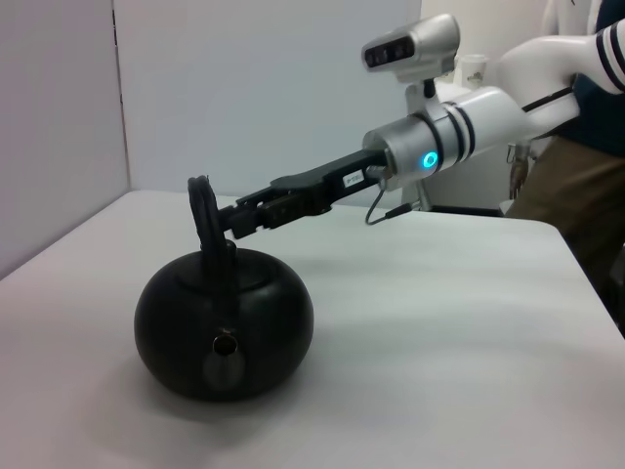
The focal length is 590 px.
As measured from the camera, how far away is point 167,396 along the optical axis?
434 millimetres

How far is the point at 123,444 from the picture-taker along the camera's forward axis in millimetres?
389

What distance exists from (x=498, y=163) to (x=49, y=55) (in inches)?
81.42

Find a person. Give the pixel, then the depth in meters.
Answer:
(571, 187), 1.030 meters

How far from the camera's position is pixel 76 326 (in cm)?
51.8

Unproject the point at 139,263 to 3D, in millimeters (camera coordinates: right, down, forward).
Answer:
(-178, 28, 637)

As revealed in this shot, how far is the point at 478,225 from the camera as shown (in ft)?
2.50

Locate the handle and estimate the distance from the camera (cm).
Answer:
(203,209), 38.3 cm

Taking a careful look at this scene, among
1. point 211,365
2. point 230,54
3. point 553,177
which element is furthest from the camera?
point 553,177

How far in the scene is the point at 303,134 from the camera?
798mm

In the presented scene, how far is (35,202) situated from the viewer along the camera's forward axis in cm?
64.6

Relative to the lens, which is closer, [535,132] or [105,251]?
[535,132]

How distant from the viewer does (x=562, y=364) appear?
48.2 cm

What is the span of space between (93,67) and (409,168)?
465mm

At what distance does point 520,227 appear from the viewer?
0.76 metres

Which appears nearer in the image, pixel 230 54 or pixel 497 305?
pixel 497 305

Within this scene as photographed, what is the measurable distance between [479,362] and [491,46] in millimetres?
1865

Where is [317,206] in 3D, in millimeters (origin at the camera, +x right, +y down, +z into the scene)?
(9, -23, 457)

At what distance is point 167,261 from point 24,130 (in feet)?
0.64
